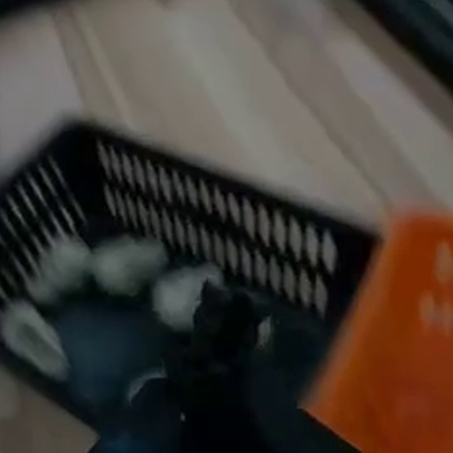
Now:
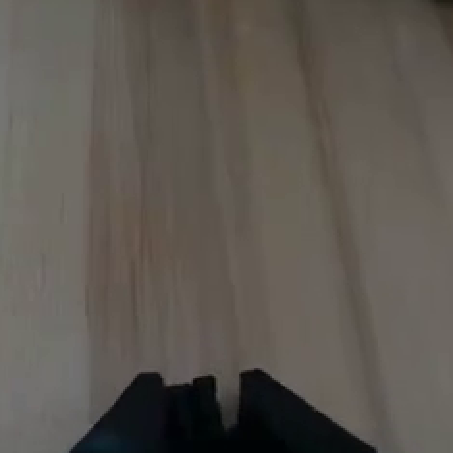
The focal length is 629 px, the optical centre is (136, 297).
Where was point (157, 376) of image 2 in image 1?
on the gripper
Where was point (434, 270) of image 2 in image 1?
out of view
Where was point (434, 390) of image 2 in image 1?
out of view
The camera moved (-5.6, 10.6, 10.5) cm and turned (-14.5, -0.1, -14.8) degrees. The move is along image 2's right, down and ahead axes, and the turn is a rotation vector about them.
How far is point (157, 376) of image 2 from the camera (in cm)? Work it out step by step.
Match in image 1: it moves with the camera, so can't triangulate
Depth by eye ≈ 10.2 cm
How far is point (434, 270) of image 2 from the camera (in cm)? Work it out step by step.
Match in image 1: out of view, so can't triangulate
Depth by eye ≈ 10.6 cm
